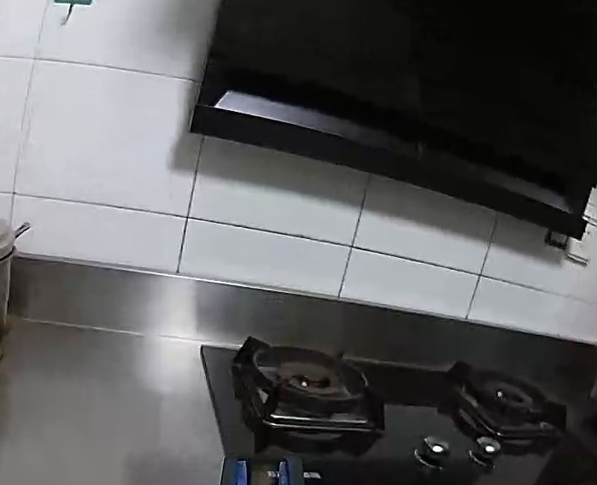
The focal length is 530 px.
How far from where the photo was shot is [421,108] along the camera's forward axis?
3.104ft

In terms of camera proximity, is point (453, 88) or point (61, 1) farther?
point (453, 88)

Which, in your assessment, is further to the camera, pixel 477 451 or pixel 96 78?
pixel 96 78

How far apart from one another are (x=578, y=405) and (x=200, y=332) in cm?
91.9

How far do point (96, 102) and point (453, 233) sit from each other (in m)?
0.762

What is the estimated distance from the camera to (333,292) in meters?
1.069

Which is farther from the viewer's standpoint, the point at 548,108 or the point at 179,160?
the point at 548,108

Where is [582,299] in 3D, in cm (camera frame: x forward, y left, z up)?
(126.6, -76.2, -12.1)

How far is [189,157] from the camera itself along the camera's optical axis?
933 mm

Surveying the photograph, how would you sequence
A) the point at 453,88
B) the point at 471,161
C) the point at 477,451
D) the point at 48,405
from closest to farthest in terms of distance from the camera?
1. the point at 48,405
2. the point at 477,451
3. the point at 453,88
4. the point at 471,161

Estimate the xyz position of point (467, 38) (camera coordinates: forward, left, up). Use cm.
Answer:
(92.3, -32.1, 39.9)

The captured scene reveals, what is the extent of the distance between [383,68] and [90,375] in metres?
0.715

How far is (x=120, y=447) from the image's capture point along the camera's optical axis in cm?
58.7

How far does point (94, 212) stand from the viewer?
35.67 inches

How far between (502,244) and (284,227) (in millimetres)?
516

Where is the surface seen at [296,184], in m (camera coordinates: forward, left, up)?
(0.999, 0.002, 0.112)

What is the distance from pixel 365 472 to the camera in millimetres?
668

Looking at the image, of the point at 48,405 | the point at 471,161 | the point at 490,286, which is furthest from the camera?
the point at 490,286

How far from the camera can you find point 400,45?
2.949ft

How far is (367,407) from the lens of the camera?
31.02 inches

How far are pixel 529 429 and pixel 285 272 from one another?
1.844ft

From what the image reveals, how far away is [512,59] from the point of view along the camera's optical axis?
95.5cm

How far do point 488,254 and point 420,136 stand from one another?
1.128ft
